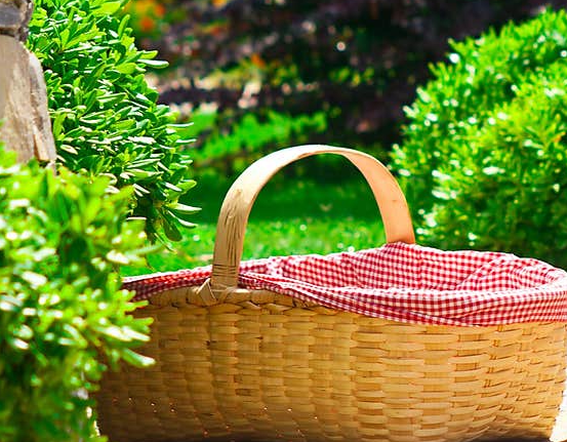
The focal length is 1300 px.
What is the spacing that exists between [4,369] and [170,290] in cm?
125

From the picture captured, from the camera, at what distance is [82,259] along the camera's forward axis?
301cm

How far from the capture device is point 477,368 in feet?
12.8

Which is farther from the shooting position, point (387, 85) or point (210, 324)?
point (387, 85)

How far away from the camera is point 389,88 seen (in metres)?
10.6

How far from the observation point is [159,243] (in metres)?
4.23

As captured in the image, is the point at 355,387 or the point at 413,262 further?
the point at 413,262

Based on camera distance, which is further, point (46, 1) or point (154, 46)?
point (154, 46)

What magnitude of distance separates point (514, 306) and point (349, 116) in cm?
686

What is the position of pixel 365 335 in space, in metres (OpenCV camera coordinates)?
(0.24, 0.34, 3.86)

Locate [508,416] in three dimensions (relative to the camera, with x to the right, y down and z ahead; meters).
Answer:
(0.70, 0.61, 4.06)

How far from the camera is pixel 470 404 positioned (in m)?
3.94

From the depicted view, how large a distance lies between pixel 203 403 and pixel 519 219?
295cm

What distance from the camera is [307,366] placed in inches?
154

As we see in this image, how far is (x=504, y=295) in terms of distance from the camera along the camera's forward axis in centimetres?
385

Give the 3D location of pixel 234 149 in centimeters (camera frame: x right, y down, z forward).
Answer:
(-49, -71, 1289)

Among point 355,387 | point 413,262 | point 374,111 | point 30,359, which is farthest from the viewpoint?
point 374,111

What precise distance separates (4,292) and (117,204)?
0.68m

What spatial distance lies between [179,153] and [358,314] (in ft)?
2.85

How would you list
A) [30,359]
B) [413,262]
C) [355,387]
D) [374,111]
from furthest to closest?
[374,111]
[413,262]
[355,387]
[30,359]

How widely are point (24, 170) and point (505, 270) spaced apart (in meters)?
2.05

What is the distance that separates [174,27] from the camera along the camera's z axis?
10.9m

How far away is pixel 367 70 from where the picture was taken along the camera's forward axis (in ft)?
35.6
